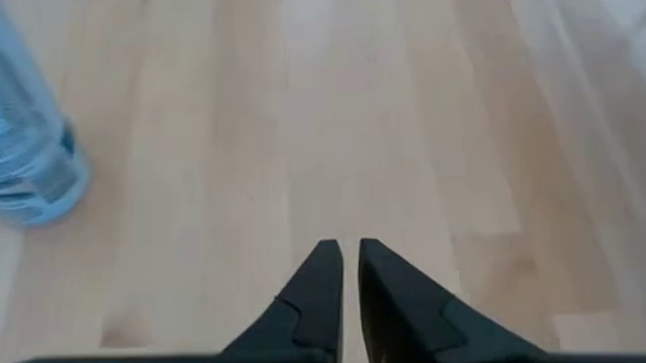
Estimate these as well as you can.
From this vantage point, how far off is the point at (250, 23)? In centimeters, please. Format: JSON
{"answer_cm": 33.1}
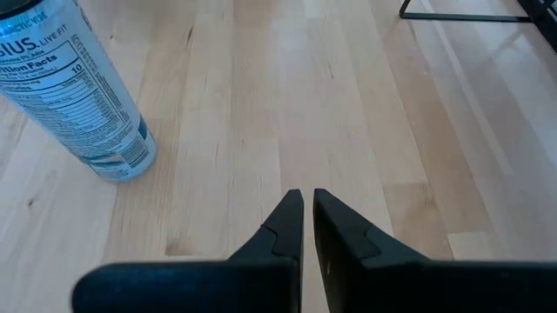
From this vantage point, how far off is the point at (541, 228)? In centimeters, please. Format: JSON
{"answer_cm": 25.2}
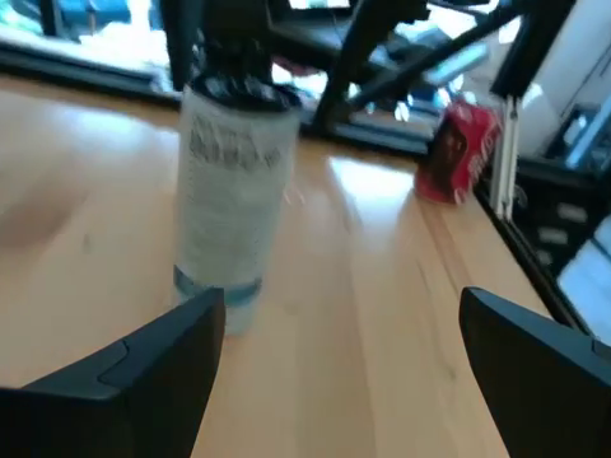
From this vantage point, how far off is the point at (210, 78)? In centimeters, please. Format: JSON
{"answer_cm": 19.3}
